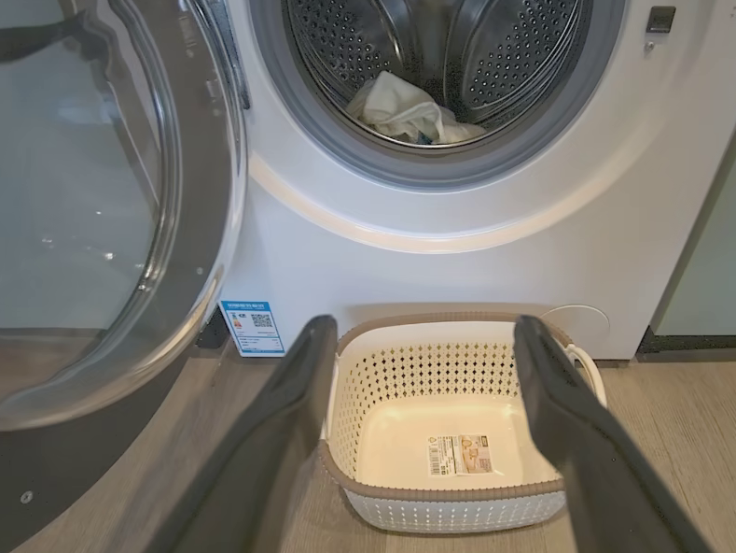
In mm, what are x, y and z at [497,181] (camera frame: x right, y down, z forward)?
(144, -105, 491)

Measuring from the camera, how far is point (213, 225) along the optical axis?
34.9cm

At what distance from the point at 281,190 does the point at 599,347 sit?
48.9 cm

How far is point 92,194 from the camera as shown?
334 mm

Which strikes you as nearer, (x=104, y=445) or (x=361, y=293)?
(x=104, y=445)

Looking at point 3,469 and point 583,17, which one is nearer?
point 3,469

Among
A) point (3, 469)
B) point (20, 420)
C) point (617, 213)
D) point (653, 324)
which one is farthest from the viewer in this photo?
point (653, 324)

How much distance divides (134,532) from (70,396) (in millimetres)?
453

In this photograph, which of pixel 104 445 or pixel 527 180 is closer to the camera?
pixel 104 445

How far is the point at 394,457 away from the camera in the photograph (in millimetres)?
599

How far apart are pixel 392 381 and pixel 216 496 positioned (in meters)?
0.588

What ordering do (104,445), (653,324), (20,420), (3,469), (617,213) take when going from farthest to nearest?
(653,324) → (617,213) → (104,445) → (3,469) → (20,420)

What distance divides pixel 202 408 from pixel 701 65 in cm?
75.9

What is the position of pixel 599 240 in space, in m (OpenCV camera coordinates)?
(0.270, -0.041, 0.501)

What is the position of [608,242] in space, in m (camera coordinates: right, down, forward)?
(0.282, -0.039, 0.501)

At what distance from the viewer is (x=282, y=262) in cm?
59.3

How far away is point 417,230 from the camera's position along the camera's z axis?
1.792ft

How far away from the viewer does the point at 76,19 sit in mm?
297

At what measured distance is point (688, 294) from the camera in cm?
53.8

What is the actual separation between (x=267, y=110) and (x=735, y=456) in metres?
0.713

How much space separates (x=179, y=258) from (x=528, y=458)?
47.3cm

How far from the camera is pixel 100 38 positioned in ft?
1.012

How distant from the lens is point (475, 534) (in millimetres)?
513
